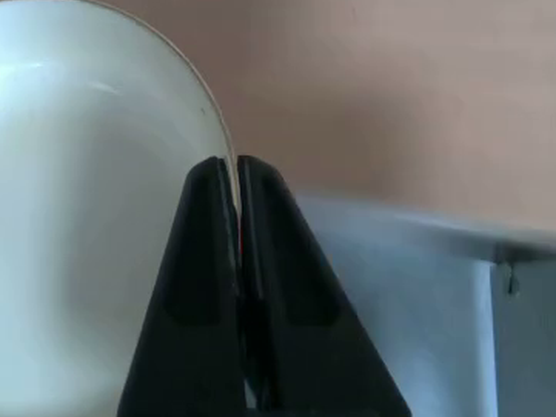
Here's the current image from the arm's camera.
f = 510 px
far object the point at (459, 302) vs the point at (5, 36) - The point at (459, 302).
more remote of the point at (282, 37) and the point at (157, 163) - The point at (282, 37).
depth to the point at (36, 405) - 0.14 m.
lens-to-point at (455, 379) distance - 0.89 m.
